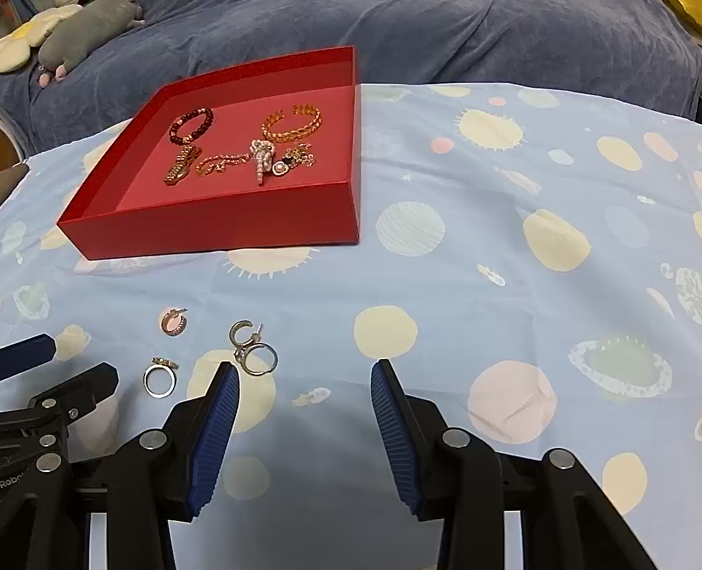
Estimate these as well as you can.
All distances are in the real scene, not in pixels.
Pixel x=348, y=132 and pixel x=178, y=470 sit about 30.5 cm from each other.
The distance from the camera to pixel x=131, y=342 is 21.0 cm.
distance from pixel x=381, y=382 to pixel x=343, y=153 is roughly 22.8 cm
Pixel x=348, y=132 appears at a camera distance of 31.1 cm.
